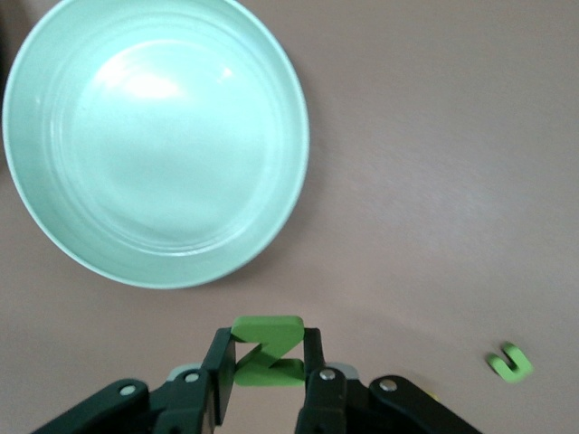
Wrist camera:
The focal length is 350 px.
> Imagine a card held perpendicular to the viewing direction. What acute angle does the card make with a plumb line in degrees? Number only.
82
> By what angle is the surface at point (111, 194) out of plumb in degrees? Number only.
87
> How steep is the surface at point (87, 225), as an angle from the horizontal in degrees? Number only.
34
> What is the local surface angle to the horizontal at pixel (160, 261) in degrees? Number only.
35
